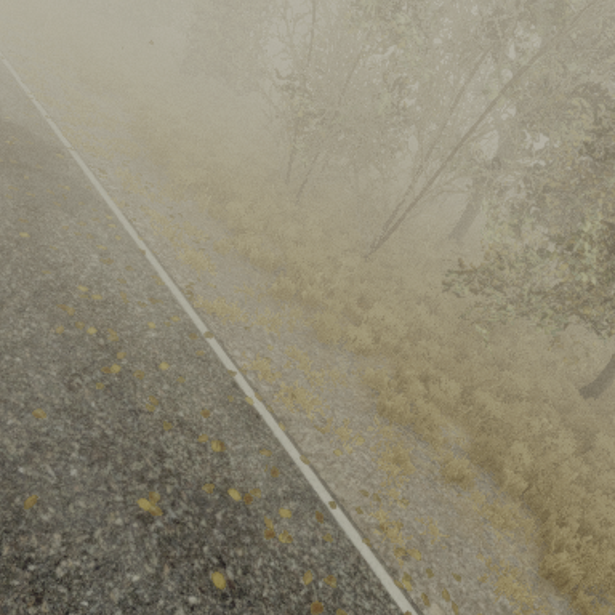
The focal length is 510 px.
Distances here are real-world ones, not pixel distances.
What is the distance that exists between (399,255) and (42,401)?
1035cm

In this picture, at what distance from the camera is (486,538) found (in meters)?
7.00

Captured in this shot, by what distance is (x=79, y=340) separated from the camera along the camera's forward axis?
6301mm

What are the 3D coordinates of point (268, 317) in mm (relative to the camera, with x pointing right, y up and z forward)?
(-728, -196, 9157)

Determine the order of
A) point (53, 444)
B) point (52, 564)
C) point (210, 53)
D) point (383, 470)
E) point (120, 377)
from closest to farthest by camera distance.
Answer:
1. point (52, 564)
2. point (53, 444)
3. point (120, 377)
4. point (383, 470)
5. point (210, 53)

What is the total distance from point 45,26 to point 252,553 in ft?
70.9

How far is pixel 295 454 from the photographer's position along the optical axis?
6.50m

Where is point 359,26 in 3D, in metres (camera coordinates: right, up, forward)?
(1.21, 6.73, 12.56)

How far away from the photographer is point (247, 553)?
499 centimetres

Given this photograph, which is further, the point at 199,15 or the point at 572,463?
the point at 199,15

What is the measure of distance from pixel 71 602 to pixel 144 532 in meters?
0.86

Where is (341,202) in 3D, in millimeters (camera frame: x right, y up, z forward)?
(986, 3135, 15580)

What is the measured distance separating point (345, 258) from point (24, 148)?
23.6 ft

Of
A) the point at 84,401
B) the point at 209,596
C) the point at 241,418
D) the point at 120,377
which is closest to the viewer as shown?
the point at 209,596

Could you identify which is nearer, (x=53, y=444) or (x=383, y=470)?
(x=53, y=444)

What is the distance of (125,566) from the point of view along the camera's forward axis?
433 cm

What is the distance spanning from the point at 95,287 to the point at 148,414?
2.48 meters

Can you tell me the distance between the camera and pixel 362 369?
9.13 meters

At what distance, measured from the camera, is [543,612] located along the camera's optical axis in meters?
6.36

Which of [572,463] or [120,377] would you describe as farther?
[572,463]

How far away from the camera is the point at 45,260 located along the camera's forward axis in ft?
24.0

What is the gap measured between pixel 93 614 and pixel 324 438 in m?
3.86

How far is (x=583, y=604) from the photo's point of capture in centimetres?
666
